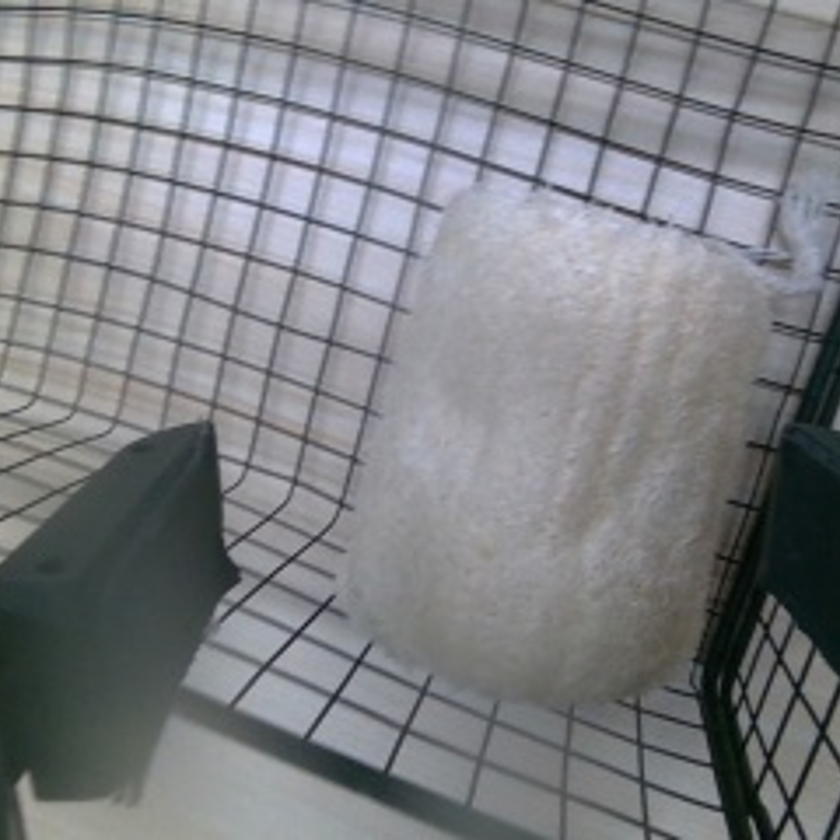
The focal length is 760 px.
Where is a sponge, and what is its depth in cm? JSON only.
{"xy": [554, 439], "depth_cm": 11.5}
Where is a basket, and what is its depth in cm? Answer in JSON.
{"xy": [64, 218], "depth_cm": 20.5}
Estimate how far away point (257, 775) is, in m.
0.20
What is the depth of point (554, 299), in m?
0.12
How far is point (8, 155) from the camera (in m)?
0.21
